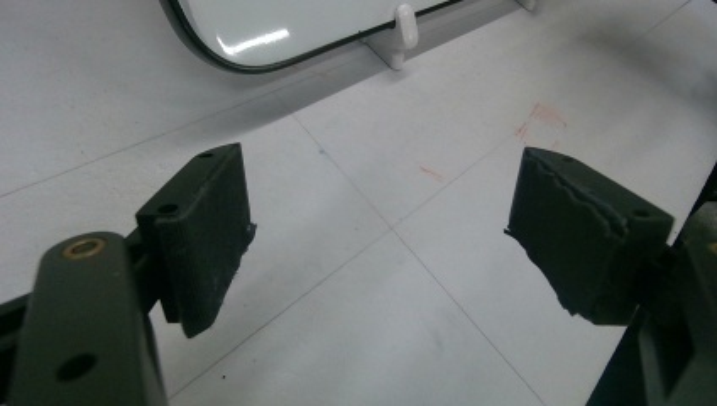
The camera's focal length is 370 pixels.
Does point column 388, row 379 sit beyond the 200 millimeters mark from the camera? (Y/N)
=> N
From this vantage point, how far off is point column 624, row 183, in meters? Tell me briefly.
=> Point column 624, row 183 lies at roughly 0.234 meters from the camera.
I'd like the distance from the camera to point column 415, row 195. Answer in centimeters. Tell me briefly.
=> Measured from the camera, point column 415, row 195 is 18.3 centimeters away.
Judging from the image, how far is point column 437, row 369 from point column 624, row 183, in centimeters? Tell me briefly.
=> Point column 437, row 369 and point column 624, row 183 are 18.4 centimeters apart.
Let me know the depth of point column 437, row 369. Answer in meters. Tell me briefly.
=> Point column 437, row 369 sits 0.143 meters from the camera.
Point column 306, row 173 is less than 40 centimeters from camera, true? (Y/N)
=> Y
